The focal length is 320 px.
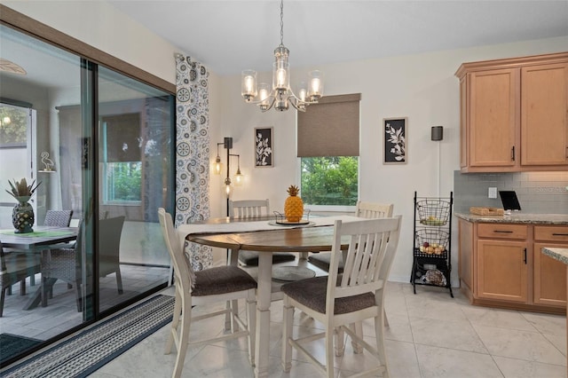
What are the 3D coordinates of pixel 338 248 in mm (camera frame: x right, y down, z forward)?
(275, 297, 1604)

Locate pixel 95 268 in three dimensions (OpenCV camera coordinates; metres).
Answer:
(-1.60, 0.67, 2.70)

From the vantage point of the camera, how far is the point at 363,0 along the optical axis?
265cm

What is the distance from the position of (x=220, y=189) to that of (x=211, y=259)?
1029mm

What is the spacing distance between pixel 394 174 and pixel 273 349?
8.22 feet

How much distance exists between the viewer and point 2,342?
2.07 meters

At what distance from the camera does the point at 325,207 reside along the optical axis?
13.6ft

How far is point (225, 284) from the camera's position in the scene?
1971mm

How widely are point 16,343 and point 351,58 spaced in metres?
4.12

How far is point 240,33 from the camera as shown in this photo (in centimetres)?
324

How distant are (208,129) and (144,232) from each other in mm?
1457

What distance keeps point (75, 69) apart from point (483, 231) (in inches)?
151

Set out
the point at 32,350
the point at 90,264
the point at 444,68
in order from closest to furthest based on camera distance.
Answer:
the point at 32,350 → the point at 90,264 → the point at 444,68

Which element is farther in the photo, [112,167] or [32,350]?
[112,167]

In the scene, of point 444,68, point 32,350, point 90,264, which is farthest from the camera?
point 444,68

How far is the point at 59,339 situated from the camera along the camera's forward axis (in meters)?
2.38

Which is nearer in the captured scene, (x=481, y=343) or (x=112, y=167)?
(x=481, y=343)

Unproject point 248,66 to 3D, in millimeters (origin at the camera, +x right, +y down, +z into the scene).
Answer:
(-460, -1602, 4176)

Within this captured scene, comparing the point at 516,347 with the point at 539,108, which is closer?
the point at 516,347

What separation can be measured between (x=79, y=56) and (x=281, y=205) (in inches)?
106

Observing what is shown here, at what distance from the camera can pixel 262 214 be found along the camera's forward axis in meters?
3.49

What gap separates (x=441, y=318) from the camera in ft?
9.26

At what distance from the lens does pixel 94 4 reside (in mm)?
2590
